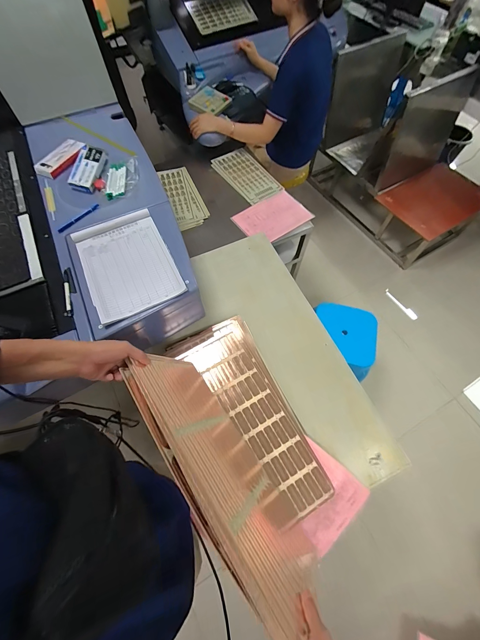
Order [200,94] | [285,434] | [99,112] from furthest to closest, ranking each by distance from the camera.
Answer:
[200,94] > [99,112] > [285,434]

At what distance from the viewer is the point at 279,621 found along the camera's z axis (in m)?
0.35

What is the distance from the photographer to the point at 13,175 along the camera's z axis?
852mm

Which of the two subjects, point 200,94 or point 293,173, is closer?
point 200,94

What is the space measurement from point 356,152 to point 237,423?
7.296 ft

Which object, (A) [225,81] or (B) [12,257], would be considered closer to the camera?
(B) [12,257]

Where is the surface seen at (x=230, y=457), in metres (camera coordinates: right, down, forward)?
(-0.024, 0.351, 0.695)

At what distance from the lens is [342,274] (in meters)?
2.08

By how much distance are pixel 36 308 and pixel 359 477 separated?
0.91 m

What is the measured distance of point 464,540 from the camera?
57.13 inches

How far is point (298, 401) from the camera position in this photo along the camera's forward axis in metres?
0.85

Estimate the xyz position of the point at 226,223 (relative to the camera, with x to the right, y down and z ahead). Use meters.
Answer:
(-0.061, -0.425, 1.190)

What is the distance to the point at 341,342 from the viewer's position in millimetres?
1206

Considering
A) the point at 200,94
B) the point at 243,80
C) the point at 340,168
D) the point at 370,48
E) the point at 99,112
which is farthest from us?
the point at 340,168

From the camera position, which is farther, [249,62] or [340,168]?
[340,168]

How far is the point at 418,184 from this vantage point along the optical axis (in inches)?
74.91

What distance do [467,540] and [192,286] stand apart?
1978 millimetres

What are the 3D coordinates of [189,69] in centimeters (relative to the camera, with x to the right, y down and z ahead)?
(-26.0, -130.3, 140.7)

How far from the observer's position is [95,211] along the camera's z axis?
31.59 inches

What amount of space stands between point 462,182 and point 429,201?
34.0 centimetres

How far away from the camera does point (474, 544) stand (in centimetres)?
140.6

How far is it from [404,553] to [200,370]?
179.1cm

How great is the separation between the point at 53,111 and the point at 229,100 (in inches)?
34.57
